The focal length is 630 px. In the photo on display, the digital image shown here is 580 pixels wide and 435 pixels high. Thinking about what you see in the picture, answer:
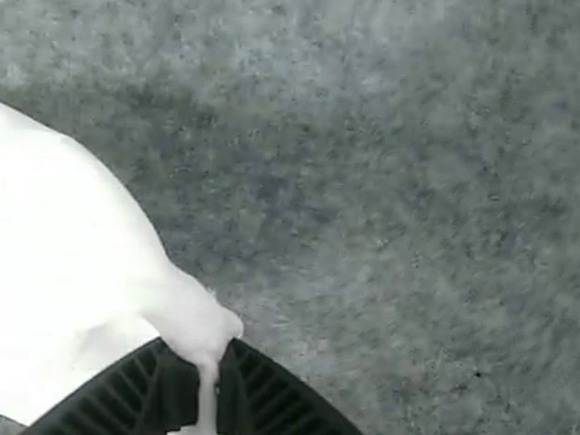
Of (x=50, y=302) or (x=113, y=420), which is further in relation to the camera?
(x=50, y=302)

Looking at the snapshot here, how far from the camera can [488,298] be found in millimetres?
196

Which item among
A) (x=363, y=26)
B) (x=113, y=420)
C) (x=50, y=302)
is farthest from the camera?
(x=363, y=26)

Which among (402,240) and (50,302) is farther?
(402,240)

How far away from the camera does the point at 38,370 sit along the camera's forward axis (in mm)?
164

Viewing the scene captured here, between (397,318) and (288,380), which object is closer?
(288,380)

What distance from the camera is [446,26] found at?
182 millimetres

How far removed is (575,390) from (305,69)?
130mm

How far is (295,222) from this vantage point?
186 mm

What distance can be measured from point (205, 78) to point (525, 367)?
13.1 cm

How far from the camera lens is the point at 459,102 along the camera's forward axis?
0.609 ft

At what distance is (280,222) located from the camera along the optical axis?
0.186 meters

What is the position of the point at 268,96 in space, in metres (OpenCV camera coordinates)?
(-0.006, -0.034, 0.180)

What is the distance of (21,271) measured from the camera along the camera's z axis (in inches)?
6.21

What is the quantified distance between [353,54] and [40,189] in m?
0.092

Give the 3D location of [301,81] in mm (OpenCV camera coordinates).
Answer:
(3, -38, 180)

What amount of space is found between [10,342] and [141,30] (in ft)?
0.296

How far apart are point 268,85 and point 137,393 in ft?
0.327

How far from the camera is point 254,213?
0.605ft

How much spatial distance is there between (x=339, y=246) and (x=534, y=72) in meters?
0.073

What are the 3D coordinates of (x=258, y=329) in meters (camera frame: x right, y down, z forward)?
(-0.009, 0.034, 0.190)

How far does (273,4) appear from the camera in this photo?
176mm

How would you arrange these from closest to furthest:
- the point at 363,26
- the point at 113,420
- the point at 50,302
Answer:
the point at 113,420 < the point at 50,302 < the point at 363,26
